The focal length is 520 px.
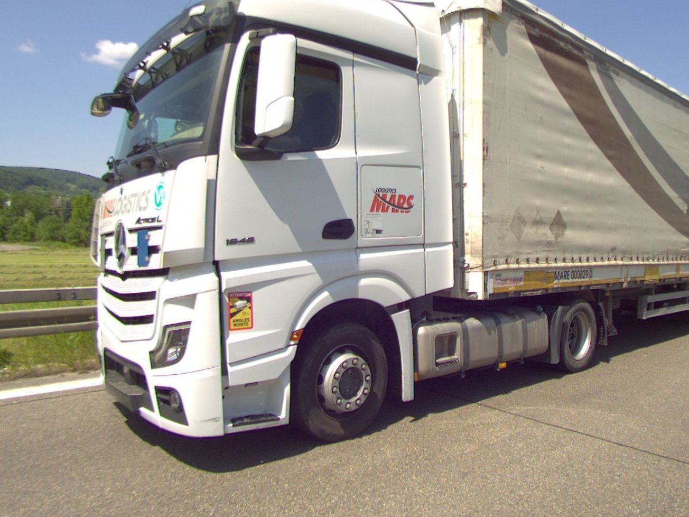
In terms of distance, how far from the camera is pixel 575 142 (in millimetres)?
6209

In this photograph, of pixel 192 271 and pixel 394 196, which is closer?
pixel 192 271

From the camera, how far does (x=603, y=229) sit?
21.9 ft

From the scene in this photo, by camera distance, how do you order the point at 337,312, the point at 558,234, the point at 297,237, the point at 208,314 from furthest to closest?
the point at 558,234
the point at 337,312
the point at 297,237
the point at 208,314

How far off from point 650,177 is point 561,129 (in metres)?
2.67

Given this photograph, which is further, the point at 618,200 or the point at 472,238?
the point at 618,200

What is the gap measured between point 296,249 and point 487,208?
87.4 inches

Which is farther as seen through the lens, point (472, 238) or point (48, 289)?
point (48, 289)

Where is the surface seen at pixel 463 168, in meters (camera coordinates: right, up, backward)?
(1.21, 0.88, -5.27)

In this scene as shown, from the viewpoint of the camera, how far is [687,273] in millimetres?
8674

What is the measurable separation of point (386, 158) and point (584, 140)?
3302 mm

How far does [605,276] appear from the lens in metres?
6.85

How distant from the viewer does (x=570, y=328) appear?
20.3 feet

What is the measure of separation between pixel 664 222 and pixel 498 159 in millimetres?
4458

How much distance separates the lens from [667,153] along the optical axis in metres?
8.05

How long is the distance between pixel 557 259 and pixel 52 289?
6.26m

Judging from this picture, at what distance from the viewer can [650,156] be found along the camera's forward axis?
7.67 m

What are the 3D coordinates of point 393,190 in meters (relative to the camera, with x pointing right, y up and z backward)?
(0.42, 0.56, -4.44)

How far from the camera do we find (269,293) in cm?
376

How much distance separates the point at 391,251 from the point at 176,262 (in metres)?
1.74

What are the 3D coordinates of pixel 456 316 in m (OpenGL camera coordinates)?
(1.09, -0.54, -5.07)

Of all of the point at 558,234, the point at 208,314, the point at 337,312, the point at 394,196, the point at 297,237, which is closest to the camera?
the point at 208,314

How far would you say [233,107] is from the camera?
12.0 ft
